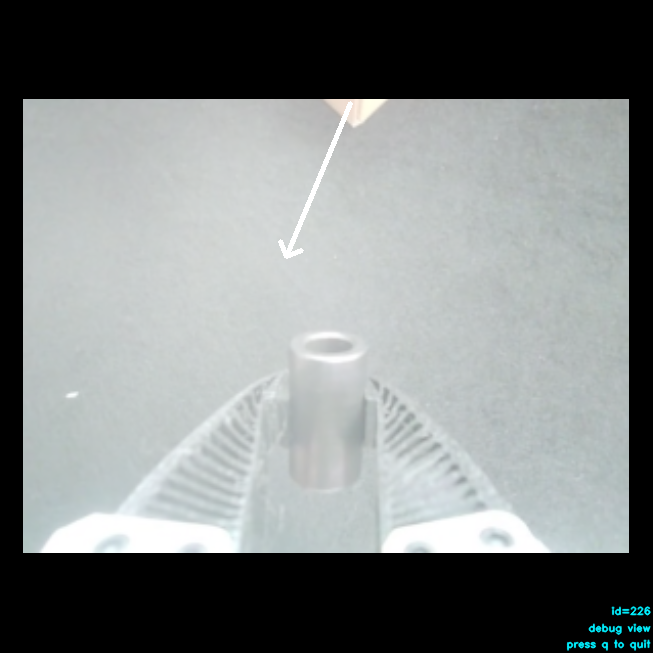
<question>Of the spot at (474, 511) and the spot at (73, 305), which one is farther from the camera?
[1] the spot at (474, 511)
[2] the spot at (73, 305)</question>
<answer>2</answer>
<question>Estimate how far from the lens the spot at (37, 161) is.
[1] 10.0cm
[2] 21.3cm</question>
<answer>2</answer>
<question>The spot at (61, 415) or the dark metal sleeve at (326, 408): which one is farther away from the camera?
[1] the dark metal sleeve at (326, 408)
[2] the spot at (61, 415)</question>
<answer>2</answer>
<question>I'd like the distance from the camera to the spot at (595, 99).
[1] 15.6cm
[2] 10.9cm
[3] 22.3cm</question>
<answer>3</answer>
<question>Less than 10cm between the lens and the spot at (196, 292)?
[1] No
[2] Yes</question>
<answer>1</answer>
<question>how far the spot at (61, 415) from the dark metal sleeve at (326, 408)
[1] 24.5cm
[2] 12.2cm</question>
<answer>2</answer>
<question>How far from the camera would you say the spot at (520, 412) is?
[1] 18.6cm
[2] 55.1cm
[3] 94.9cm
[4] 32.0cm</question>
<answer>1</answer>
